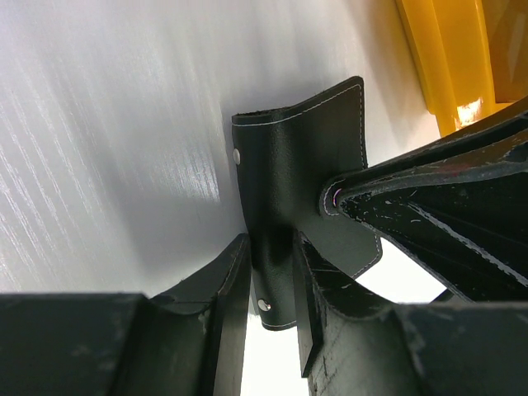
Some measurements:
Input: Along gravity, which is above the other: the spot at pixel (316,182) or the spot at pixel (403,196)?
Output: spot at pixel (403,196)
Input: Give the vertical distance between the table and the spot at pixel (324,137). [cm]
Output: 1.6
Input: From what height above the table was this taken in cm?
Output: 12.3
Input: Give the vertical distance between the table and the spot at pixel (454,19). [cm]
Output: 3.7
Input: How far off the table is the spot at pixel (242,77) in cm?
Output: 0.0
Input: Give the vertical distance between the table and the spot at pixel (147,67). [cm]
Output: 0.0
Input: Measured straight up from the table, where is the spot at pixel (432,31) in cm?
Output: 3.1
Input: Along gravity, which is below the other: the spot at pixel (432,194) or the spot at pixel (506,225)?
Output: spot at pixel (432,194)
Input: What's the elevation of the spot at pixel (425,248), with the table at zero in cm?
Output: 6.1
